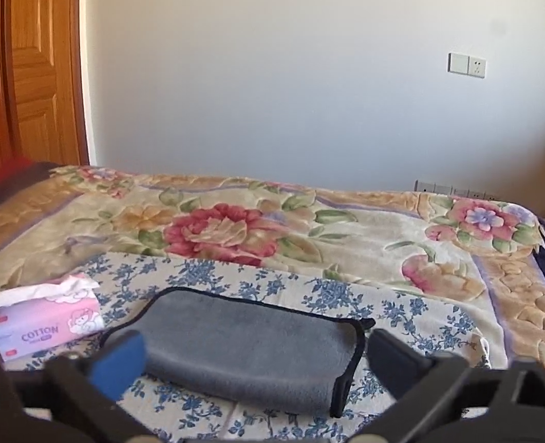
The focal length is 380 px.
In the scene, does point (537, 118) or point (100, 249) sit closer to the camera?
point (100, 249)

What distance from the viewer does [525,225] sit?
809 mm

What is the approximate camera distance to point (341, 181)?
173.7 cm

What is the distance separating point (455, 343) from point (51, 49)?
203.3 cm

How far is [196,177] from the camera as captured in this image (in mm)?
1091

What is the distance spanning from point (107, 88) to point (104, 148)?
13.85 inches

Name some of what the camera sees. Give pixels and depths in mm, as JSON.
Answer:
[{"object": "pink tissue pack", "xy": [44, 321], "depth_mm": 400}]

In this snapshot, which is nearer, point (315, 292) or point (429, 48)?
point (315, 292)

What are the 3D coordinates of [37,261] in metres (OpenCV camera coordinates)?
(-0.468, 0.074, 0.654)

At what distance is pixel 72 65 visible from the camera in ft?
5.61

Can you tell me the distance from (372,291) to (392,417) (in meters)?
0.53

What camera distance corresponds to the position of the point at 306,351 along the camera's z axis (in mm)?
439

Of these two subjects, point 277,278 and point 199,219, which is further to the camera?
point 199,219

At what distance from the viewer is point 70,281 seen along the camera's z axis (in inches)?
17.21

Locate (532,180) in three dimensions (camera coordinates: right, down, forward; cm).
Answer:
(121.7, -20.9, 147.4)

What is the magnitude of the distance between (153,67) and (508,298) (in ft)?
5.87

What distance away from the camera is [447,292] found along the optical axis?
1.973 ft

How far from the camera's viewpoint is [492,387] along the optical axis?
7.3 centimetres
